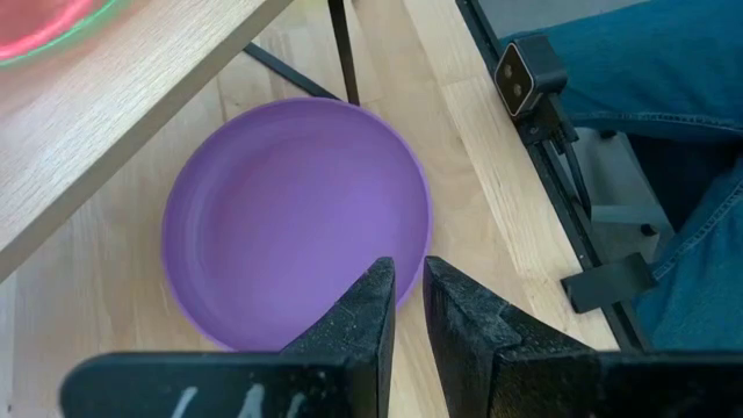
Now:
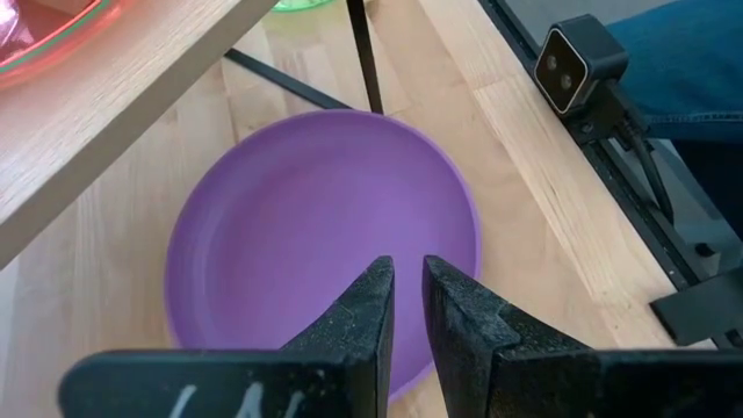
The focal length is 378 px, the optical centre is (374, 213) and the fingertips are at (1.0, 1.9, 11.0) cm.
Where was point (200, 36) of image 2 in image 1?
[208, 52]
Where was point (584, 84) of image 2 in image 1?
[531, 94]
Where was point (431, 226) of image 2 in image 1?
[394, 211]
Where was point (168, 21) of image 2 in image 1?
[178, 35]
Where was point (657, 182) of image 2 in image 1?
[580, 183]
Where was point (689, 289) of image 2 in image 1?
[592, 270]
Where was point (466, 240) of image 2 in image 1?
[421, 224]
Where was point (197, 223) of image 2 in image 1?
[190, 196]
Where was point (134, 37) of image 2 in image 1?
[149, 46]
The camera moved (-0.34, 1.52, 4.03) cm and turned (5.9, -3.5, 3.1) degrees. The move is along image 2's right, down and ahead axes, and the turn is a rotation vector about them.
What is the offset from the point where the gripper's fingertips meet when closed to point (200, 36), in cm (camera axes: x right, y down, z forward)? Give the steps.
Match in image 1: (208, 52)
Lens distortion: small
Without the rotation = (208, 52) rotated by (-5.9, 3.5, -3.1) degrees = (233, 107)
Shift in y = 107 - 36 = 71 px
Pixels from centre = 107 - 213 = -106 px
Depth = (focal length * move down - pixels from centre * move ahead) / shift = (378 * 1.52 - (-106) * 4.03) / 71 = (574.56 - (-427.18)) / 71 = 1001.74 / 71 = 14.1 cm
Right of the camera = (x - centre x) * depth / focal length = (200 - 374) * 14.1 / 378 = -6.5 cm
Down from the camera = (y - centre y) * depth / focal length = (36 - 213) * 14.1 / 378 = -6.6 cm
Offset = (right, down, depth) - fingertips = (-6.5, -6.6, 14.1) - (1.0, 1.9, 11.0) = (-7.5, -8.5, 3.1) cm
Is that point where the fingertips would close? no
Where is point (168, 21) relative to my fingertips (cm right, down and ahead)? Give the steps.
Match in image 1: (178, 35)
Lens distortion: small
Without the rotation = (178, 35) rotated by (-5.9, 3.5, -3.1) degrees = (206, 94)
Shift in y = 94 - 21 = 73 px
Pixels from centre = 94 - 213 = -119 px
Depth = (focal length * move down - pixels from centre * move ahead) / shift = (378 * 1.52 - (-119) * 4.03) / 73 = (574.56 - (-479.57)) / 73 = 1054.13 / 73 = 14.4 cm
Right of the camera ≈ -7.9 cm
Down from the camera ≈ -7.4 cm
Offset = (right, down, depth) - fingertips = (-7.9, -7.4, 14.4) - (1.0, 1.9, 11.0) = (-8.9, -9.3, 3.4) cm
Is that point where the fingertips would close? no
